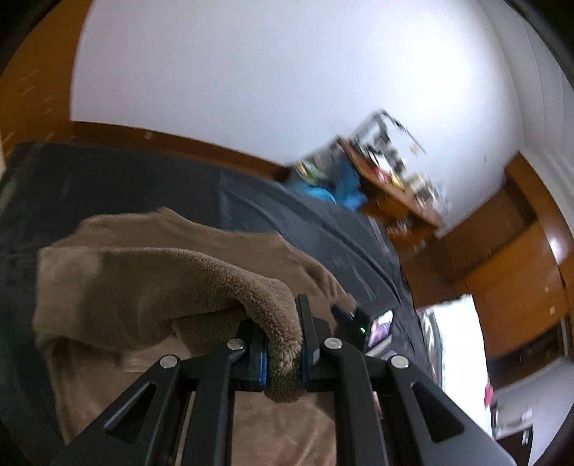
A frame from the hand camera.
[INFO] point (359, 371) observed depth (mm): 63
[INFO] point (399, 124) depth (from camera) (mm): 1509
[INFO] point (190, 198) camera depth (mm): 411
